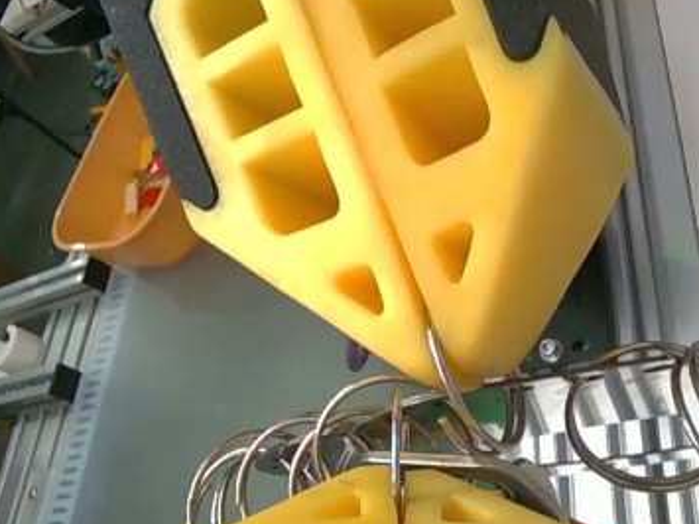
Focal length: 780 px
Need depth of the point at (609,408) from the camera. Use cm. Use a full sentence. The range from the camera to the point at (609,408) is 41.4 centimeters.
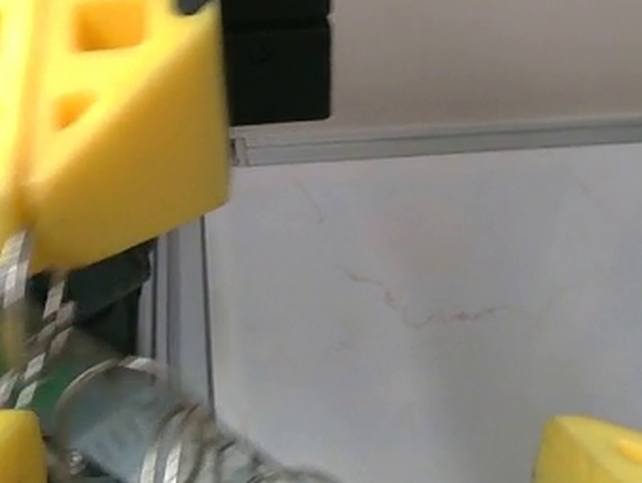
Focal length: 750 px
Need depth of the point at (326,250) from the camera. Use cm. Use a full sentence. The range from the camera to the point at (326,250) is 62.9 centimeters.
